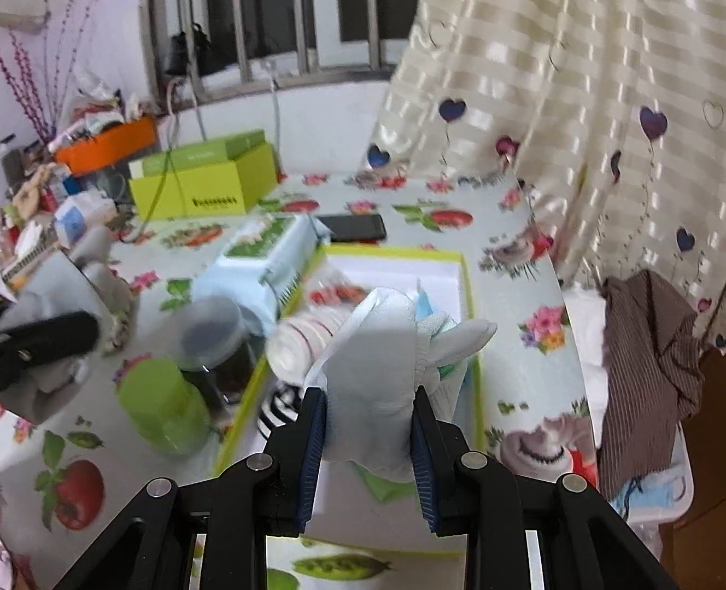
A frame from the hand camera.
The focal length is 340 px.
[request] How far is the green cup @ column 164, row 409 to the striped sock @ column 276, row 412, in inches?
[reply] 3.0 in
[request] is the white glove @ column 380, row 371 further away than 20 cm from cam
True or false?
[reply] false
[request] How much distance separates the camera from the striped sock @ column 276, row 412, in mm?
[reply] 211 mm
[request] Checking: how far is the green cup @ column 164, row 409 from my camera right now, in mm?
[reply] 175 mm
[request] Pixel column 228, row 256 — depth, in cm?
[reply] 29.9 cm
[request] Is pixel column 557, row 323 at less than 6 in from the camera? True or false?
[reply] false
